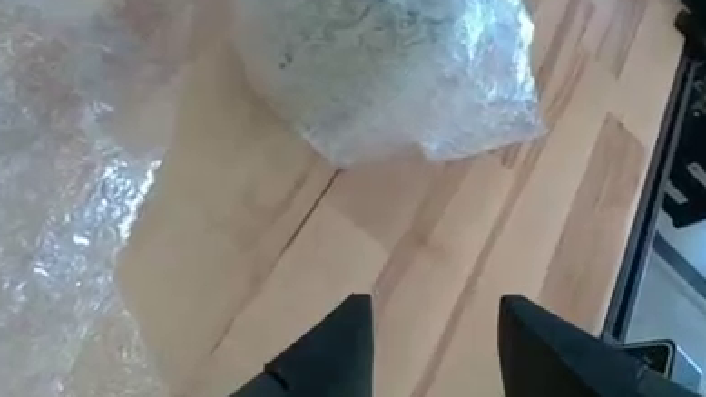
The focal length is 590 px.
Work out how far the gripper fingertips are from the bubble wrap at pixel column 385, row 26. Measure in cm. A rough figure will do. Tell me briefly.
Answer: I'd put it at 15cm.
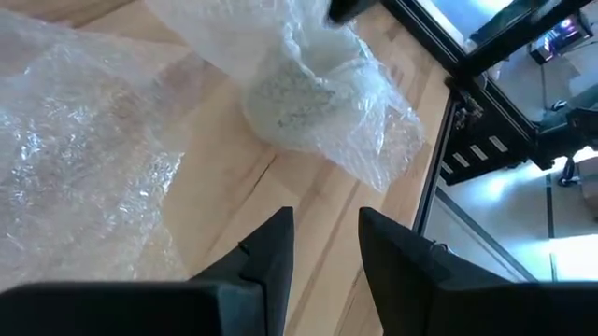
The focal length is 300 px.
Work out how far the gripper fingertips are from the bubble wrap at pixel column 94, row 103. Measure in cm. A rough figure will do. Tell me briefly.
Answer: I'd put it at 23cm.
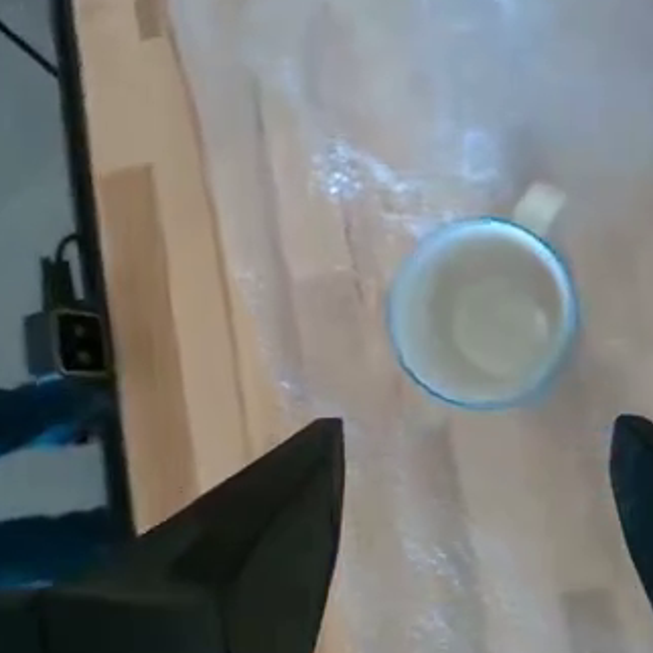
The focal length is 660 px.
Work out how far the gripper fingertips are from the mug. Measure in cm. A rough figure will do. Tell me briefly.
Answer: I'd put it at 30cm.
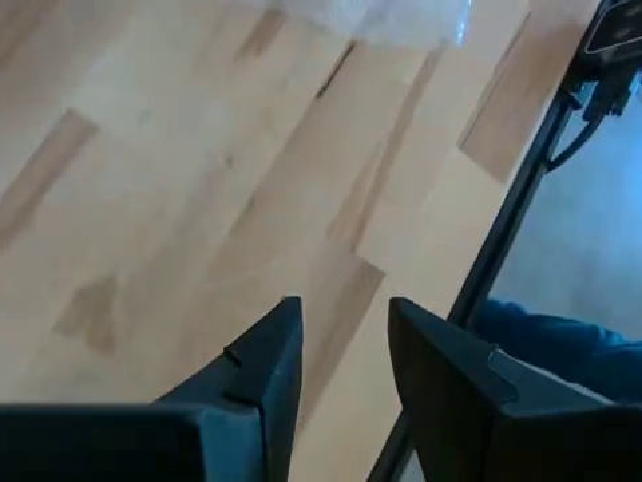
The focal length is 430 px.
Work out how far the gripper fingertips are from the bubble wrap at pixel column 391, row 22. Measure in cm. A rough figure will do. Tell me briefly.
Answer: I'd put it at 20cm.
